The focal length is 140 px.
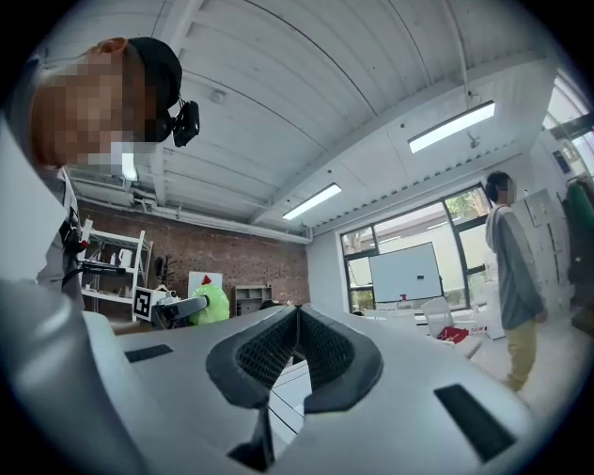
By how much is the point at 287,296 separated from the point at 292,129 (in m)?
3.57

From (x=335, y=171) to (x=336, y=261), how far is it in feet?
7.64

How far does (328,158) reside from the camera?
1.63 meters

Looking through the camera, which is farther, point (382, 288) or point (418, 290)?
point (382, 288)

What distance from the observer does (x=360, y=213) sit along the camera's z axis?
3.18 meters

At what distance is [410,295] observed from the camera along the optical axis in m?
1.93

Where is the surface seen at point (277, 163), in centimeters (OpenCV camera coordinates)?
(-26.9, -104.1, 184.3)

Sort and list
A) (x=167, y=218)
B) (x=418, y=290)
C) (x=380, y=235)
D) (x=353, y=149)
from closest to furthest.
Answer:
(x=353, y=149) → (x=418, y=290) → (x=167, y=218) → (x=380, y=235)

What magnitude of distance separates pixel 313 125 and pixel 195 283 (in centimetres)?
267.2

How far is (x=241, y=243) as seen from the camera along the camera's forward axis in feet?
10.46

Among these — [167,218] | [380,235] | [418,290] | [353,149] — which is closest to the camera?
[353,149]

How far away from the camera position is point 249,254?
10.664 ft

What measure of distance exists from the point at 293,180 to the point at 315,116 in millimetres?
1018

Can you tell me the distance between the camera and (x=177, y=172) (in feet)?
5.53

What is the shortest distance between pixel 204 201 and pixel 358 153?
112.96 inches

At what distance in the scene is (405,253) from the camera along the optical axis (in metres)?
2.13

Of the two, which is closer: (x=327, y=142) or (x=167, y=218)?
(x=327, y=142)

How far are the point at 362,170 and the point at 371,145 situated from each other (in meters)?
0.50

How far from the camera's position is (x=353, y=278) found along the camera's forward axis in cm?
346.6

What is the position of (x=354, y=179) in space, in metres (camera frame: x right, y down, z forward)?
(0.980, -0.989, 2.209)

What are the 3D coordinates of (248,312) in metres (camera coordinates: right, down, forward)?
(-1.038, 1.617, 2.752)

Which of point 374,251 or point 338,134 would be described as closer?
point 338,134

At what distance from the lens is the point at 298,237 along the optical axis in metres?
3.86
